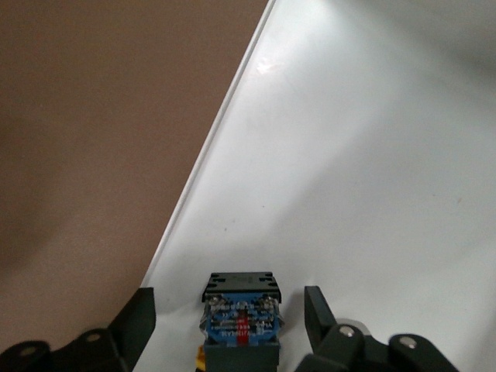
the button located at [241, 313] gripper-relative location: right: 7 mm / down: 0 mm / back: 17 mm
